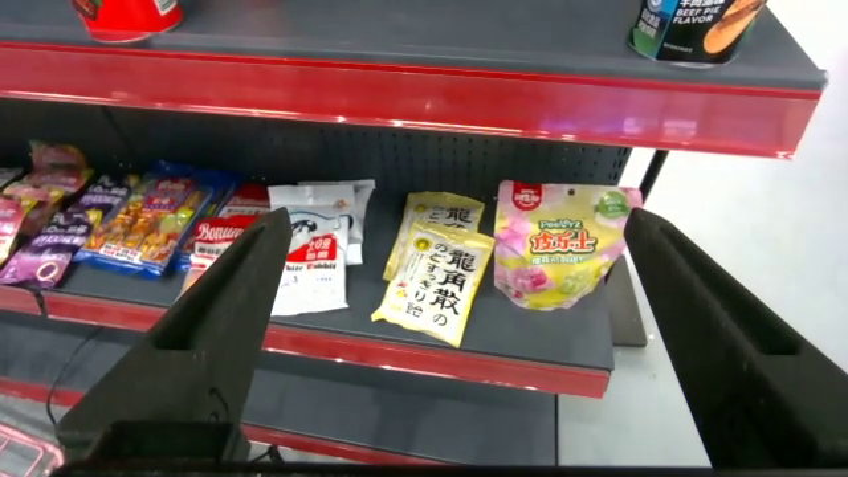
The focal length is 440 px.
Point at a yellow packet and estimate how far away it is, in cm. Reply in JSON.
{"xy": [431, 290], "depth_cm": 63.0}
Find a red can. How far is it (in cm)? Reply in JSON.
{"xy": [122, 20], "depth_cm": 28.9}
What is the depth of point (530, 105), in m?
0.27
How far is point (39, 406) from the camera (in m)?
1.05
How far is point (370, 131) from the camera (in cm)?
70.5
